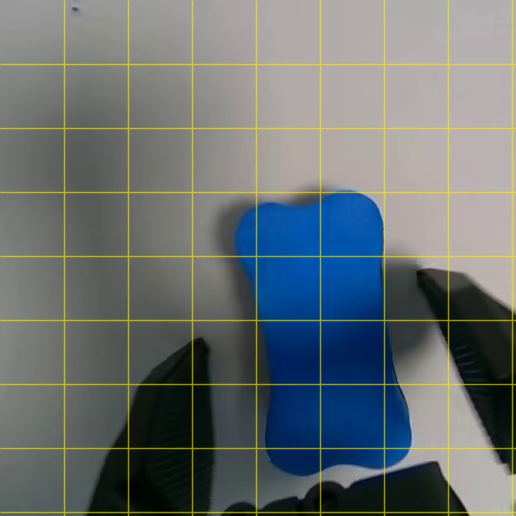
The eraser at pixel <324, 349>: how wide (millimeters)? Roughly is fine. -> Approximately 33 millimetres.
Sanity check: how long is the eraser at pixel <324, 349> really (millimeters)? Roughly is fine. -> around 72 millimetres
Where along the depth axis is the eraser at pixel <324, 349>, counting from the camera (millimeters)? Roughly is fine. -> Looks like 126 millimetres.
